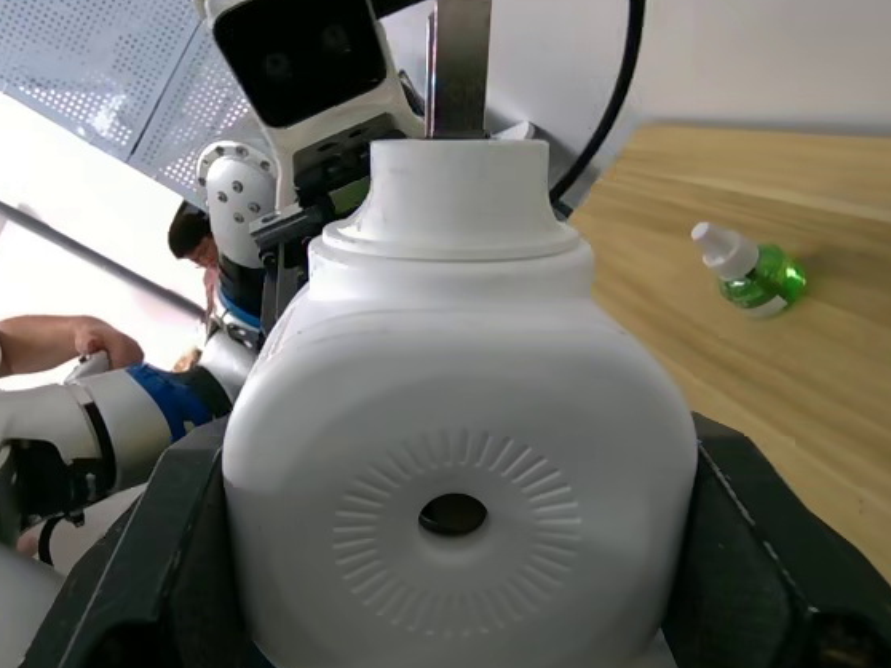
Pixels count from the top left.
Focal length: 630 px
(1) The green bottle: how long? Report lengths in centimeters. Roughly is fine.
Solution: close to 8 centimetres
(2) The green bottle width? Report lengths in centimeters. Roughly is fine.
Solution: The green bottle: about 4 centimetres.
(3) Could you estimate how far the green bottle is from the camera? Report lengths in centimeters. Roughly is fine.
Solution: Its depth is about 39 centimetres.
